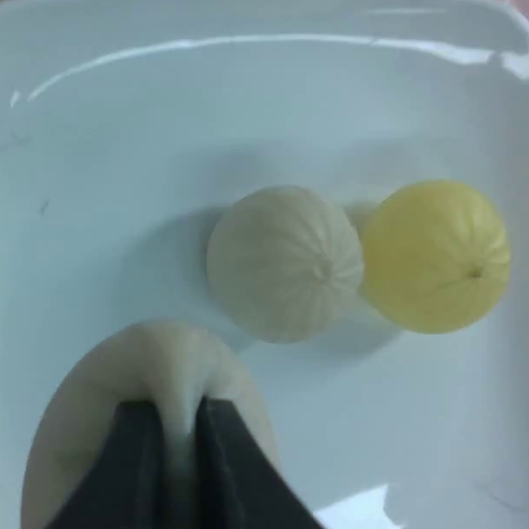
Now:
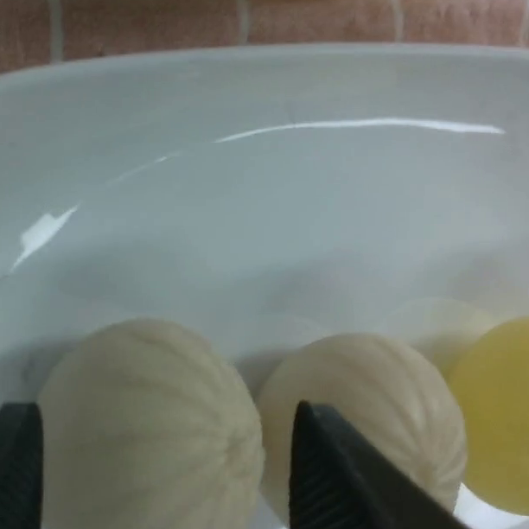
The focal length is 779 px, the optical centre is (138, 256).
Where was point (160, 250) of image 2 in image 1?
[135, 130]
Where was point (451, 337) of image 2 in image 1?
[369, 210]
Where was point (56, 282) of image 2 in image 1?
[61, 149]
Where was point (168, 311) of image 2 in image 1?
[144, 175]
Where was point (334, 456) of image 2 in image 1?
on the gripper
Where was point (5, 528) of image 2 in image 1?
on the gripper
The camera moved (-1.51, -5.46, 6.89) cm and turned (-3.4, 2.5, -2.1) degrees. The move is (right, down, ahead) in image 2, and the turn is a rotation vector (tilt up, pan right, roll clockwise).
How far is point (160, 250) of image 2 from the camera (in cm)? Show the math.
In image 1: (135, 130)
Lens distortion: small
With the camera's turn undone = (135, 130) rotated by (3.4, -2.5, 2.1) degrees = (106, 81)
Disparity in y = 81 - 250 = -169 px
Pixels from centre = 81 - 256 = -175 px
Depth = (focal length × move down - pixels from centre × move ahead) / disparity = (779 × (-5.46) - (-175) × 6.89) / (-169) = (-4253.34 - (-1205.75)) / (-169) = -3047.59 / (-169) = 18.0 cm
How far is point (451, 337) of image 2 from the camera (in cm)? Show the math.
In image 1: (369, 210)
Lens distortion: small
With the camera's turn undone = (369, 210) rotated by (3.4, -2.5, 2.1) degrees = (336, 172)
Disparity in y = 172 - 337 = -165 px
Pixels from centre = 172 - 256 = -84 px
Depth = (focal length × move down - pixels from centre × move ahead) / disparity = (779 × (-5.46) - (-84) × 6.89) / (-165) = (-4253.34 - (-578.76)) / (-165) = -3674.58 / (-165) = 22.3 cm
